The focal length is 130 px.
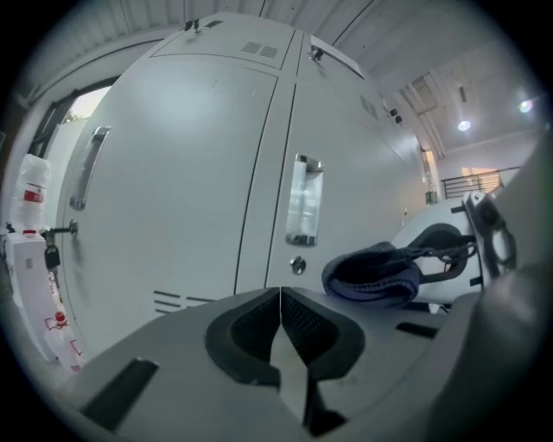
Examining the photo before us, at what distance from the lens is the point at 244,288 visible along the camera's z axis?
0.121m

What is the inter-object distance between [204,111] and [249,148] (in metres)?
0.072

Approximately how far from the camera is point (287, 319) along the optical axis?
0.090 meters

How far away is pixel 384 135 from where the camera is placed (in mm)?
235

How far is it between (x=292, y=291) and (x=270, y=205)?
84 mm

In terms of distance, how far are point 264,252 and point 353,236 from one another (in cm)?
13.2

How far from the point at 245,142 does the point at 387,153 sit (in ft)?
1.048

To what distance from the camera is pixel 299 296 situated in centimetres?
9.0

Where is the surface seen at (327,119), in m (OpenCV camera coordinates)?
(0.080, -0.163, 0.169)

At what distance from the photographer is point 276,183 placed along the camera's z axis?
0.136 metres

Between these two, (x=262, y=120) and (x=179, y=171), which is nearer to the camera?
(x=179, y=171)

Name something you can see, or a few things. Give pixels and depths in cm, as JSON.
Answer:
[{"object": "door handle", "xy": [303, 201], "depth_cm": 14.7}, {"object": "cloth", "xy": [374, 271], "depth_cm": 7.9}]

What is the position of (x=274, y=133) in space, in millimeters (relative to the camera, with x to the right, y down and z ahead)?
(-4, -105, 137)

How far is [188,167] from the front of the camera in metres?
0.107

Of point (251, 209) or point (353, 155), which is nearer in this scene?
point (251, 209)

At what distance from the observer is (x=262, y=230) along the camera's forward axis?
0.129m

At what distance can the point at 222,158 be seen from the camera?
0.387ft

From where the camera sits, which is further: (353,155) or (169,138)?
(353,155)
